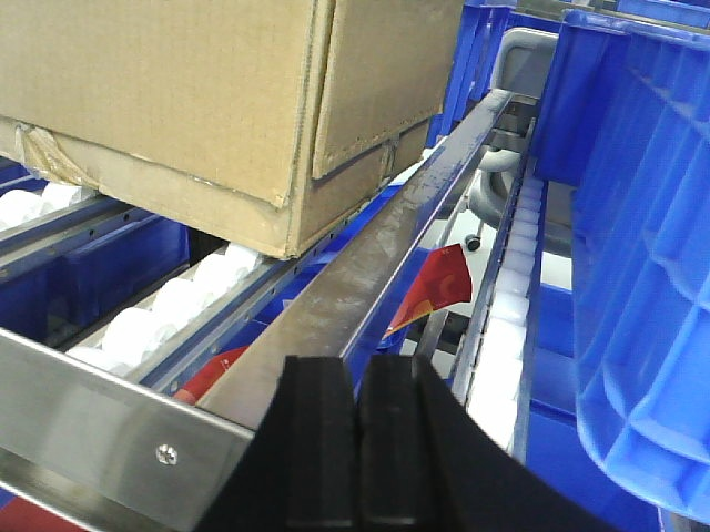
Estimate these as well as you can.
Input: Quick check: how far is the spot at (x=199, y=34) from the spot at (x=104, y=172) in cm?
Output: 13.4
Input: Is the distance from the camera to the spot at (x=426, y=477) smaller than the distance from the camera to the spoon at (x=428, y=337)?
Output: No spoon in this image
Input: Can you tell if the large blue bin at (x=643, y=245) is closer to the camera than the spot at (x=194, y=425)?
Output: Nope
